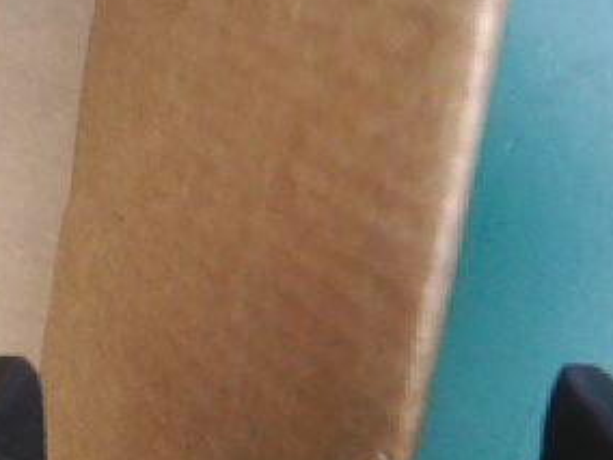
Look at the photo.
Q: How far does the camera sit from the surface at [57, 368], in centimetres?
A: 21.5
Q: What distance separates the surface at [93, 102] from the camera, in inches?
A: 8.1
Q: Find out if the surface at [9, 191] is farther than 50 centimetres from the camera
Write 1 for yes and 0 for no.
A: 0
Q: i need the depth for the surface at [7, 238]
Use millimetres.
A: 229
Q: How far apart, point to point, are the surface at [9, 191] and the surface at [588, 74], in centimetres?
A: 12.2
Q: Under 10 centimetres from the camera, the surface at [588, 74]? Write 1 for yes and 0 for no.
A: 0
